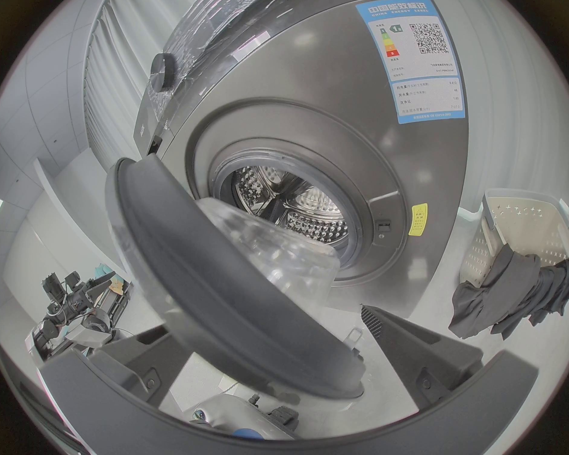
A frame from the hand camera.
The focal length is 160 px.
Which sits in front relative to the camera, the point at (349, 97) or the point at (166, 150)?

point at (349, 97)

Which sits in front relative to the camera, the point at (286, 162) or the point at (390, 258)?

point at (286, 162)

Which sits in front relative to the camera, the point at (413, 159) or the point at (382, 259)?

point at (413, 159)

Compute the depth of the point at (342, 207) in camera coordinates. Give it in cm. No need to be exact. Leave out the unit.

21

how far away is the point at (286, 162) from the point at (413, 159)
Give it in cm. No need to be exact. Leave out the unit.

15

